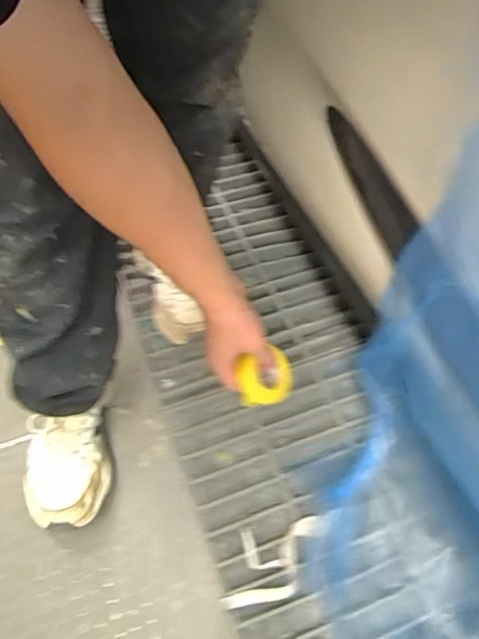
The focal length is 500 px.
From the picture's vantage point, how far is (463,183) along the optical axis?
38.4cm

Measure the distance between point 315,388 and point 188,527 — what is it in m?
0.285

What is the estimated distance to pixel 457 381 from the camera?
478 mm

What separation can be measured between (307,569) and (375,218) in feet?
1.537

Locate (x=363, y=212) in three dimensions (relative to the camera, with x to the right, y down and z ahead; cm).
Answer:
(14.0, -12.1, 56.5)

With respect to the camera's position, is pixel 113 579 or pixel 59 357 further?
pixel 113 579

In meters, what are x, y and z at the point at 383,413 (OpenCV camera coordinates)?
(0.209, 0.136, 0.723)

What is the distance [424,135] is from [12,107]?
32.2 cm

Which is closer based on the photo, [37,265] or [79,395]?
[37,265]

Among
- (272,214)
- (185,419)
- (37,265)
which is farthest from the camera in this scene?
(272,214)

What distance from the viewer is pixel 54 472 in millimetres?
640

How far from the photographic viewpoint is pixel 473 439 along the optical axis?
48.4 cm

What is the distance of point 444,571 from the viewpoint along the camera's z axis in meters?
0.654

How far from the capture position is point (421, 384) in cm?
55.1

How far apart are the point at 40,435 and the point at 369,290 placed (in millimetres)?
466

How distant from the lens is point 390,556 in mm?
672

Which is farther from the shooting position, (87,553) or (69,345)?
(87,553)

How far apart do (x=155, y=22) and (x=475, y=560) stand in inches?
28.85

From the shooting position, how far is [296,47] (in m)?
0.596

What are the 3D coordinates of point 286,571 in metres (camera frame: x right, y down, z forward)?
(0.063, 0.339, 0.670)

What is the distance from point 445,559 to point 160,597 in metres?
0.375

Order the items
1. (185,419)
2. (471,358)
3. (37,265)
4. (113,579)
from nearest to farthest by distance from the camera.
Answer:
(471,358), (37,265), (113,579), (185,419)

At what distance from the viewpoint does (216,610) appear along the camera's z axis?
641 millimetres
